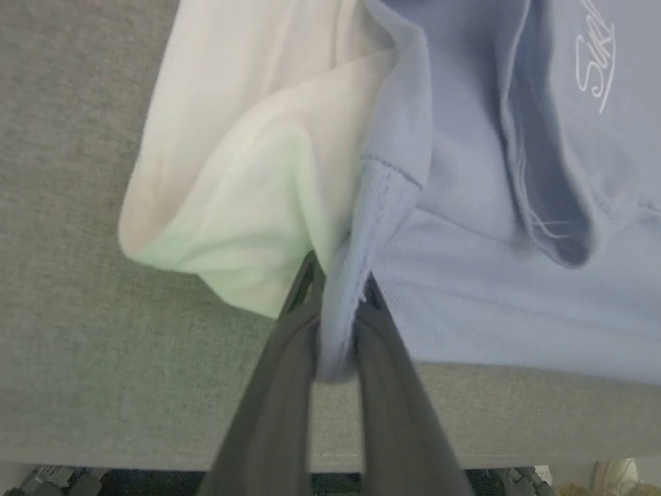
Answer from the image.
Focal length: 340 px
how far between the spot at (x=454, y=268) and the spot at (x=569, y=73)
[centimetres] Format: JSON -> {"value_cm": 11.8}
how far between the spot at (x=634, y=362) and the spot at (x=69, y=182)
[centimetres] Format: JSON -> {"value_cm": 29.6}
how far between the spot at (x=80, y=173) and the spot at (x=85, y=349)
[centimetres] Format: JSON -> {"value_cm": 5.9}
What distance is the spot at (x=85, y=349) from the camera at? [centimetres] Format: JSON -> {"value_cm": 11.1}
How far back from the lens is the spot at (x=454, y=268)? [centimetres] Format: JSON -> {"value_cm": 14.7}
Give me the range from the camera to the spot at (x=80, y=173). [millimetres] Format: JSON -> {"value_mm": 103}
